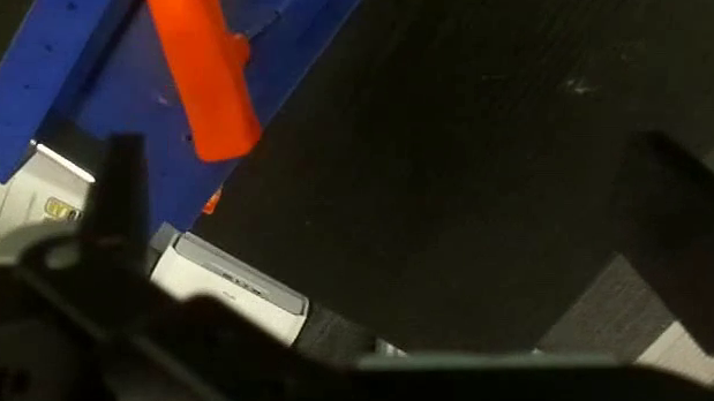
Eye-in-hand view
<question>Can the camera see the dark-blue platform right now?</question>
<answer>yes</answer>
